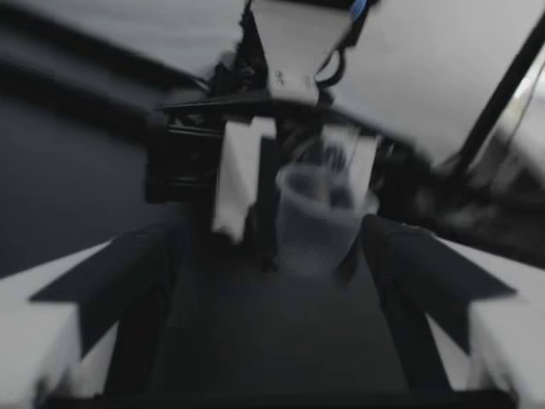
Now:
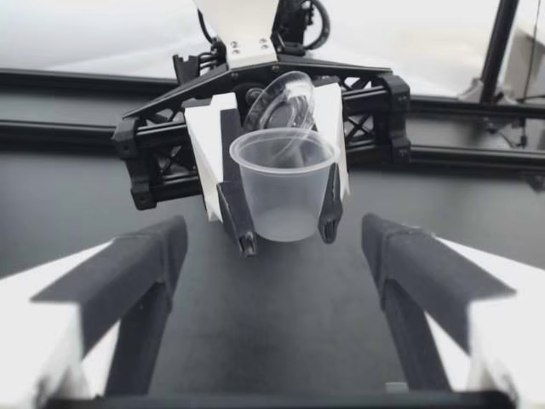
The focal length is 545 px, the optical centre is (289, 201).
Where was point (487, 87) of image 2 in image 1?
[462, 164]
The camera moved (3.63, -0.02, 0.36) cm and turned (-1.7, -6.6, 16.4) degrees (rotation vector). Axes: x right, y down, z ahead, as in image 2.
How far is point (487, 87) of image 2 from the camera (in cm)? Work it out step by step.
Same point in image 1: (462, 164)
Lens distortion: small
Corrected for the turn = (462, 164) rotated by (1.7, 6.6, -16.4) degrees = (513, 87)
Shift in x = 513 - 487 = 26 px
Pixels from centre = 513 - 289 = 224 px
Depth = (focal length × move right - pixels from centre × move ahead) / shift = (545 × 3.63 - 224 × 0.36) / 26 = (1978.35 - 80.64) / 26 = 1897.71 / 26 = 73.0 cm
